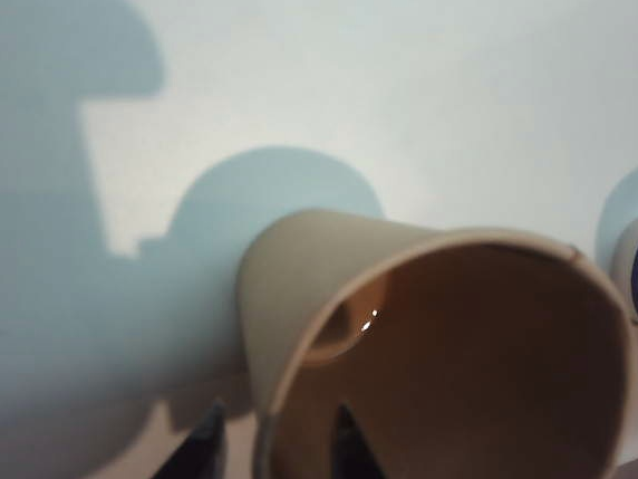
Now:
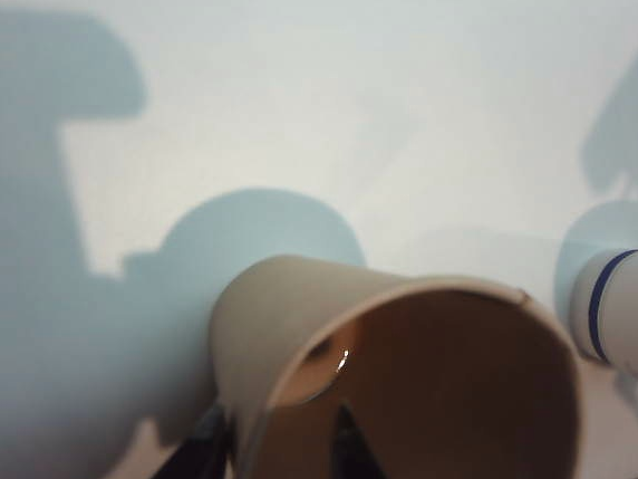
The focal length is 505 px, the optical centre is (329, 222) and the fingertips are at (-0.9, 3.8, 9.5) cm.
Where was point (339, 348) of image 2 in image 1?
[367, 306]
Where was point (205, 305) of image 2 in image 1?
[231, 261]
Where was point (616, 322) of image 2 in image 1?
out of view
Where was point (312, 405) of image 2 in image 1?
[339, 364]
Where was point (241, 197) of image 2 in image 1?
[258, 156]
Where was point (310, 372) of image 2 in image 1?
[337, 329]
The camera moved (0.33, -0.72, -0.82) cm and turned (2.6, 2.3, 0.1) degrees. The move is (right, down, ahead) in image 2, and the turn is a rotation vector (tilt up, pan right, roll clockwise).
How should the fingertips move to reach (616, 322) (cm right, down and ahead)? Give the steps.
Same point in image 1: out of view, so can't triangulate
Estimated depth: about 21.2 cm
Right of the camera: about 11.9 cm
Down from the camera: about 4.1 cm
Offset = (right, down, depth) - fingertips = (11.9, 4.1, 21.2) - (-0.9, 3.8, 9.5) = (12.8, 0.3, 11.7) cm
If I closed now, would that point be between the fingertips? no
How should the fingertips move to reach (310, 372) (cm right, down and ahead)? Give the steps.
Same point in image 1: (337, 329)
Lens distortion: small, but there's too little parallax to triangulate reliably
Estimated depth: about 18.4 cm
Right of the camera = (x - centre x) * depth / focal length = (310 - 329) * 18.4 / 505 = -0.7 cm
Down from the camera = (y - centre y) * depth / focal length = (372 - 222) * 18.4 / 505 = 5.5 cm
Offset = (right, down, depth) - fingertips = (-0.7, 5.5, 18.4) - (-0.9, 3.8, 9.5) = (0.2, 1.7, 8.9) cm
If I closed now, would that point be between the fingertips? no
